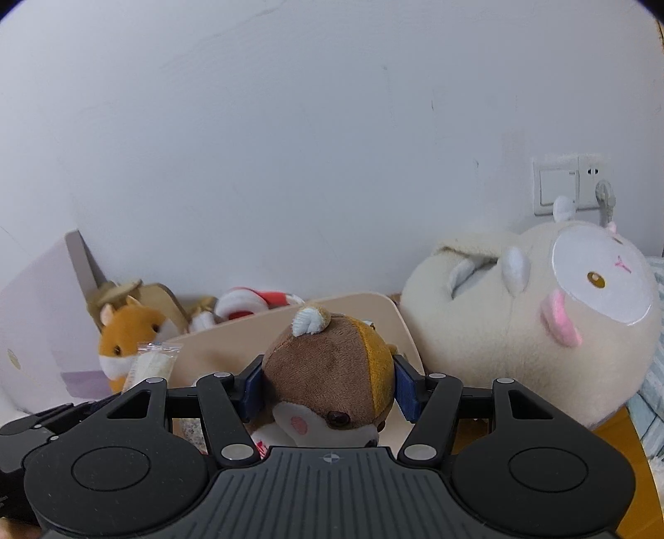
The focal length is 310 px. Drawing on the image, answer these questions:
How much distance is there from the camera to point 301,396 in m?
0.112

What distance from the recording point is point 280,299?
491 millimetres

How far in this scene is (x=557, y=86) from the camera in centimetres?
26.9

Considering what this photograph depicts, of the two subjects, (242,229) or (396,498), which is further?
(242,229)

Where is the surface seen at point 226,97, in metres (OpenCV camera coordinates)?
(-0.137, -0.252, 0.330)

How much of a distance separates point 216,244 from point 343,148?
9.58 inches

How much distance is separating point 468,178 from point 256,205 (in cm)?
29.7

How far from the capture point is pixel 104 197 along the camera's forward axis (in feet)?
1.362

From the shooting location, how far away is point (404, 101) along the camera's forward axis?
323 millimetres

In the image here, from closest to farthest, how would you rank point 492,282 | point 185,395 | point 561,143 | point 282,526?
point 282,526 < point 185,395 < point 492,282 < point 561,143

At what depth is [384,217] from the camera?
1.360ft

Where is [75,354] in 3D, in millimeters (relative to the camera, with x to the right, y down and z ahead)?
(-604, 150, 534)

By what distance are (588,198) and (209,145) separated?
57.4cm

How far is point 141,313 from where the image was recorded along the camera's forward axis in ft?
1.100

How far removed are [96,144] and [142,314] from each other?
315 mm

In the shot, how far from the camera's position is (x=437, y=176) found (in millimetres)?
374

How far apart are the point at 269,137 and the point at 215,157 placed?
0.270 ft

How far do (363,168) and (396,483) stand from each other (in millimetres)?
384

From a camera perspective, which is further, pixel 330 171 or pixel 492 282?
pixel 330 171

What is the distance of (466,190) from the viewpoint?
1.248 feet

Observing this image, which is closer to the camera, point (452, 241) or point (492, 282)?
point (492, 282)

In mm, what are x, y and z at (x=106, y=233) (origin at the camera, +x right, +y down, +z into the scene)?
(-419, -106, 457)

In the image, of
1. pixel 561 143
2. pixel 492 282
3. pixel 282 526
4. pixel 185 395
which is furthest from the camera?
pixel 561 143
